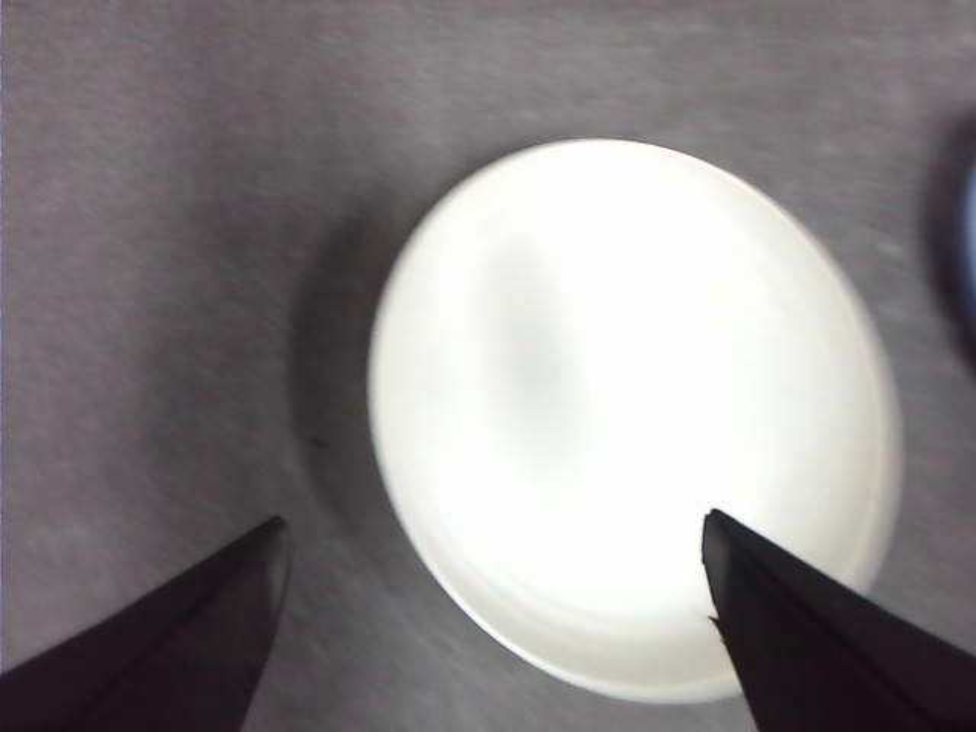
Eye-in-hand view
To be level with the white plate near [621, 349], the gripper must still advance 16.1 cm.
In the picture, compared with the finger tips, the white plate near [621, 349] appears higher.
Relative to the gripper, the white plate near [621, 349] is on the right.
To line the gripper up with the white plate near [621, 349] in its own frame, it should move 4.9 cm to the right and 2.1 cm down.
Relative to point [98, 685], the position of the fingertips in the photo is higher.
